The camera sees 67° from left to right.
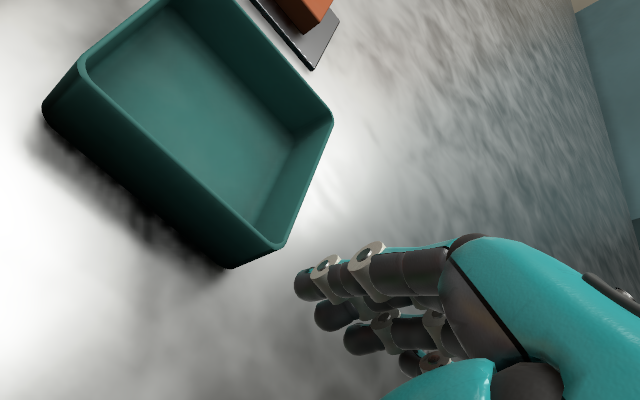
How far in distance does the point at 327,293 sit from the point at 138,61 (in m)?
0.217

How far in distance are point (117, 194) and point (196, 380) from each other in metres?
0.101

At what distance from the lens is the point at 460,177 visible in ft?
1.943

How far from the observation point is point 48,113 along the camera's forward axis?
0.735 feet

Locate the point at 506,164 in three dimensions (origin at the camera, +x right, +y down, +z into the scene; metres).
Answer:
(0.286, -0.055, 0.748)

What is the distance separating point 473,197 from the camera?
0.600 metres

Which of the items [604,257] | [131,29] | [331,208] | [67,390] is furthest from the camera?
[604,257]

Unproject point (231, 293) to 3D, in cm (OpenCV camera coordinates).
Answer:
(-5.0, 5.3, 27.7)

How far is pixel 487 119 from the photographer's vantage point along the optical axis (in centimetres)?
75.8

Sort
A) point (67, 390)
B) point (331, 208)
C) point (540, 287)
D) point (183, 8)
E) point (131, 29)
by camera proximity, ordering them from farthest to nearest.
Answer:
point (331, 208), point (183, 8), point (131, 29), point (67, 390), point (540, 287)

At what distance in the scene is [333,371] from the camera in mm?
315

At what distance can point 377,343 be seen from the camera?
134mm

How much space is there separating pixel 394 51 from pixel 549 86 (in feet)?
2.807

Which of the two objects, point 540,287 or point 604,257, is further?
point 604,257

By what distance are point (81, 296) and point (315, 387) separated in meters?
0.151

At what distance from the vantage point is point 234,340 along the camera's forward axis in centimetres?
26.7

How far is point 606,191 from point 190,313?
138.4 cm

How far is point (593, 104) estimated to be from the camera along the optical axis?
180.3 centimetres

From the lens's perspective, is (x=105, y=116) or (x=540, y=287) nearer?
(x=540, y=287)

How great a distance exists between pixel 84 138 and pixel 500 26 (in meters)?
1.047

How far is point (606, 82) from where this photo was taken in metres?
2.014

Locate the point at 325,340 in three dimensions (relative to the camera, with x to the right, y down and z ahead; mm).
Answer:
(4, 92, 320)

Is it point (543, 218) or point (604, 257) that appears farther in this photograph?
point (604, 257)
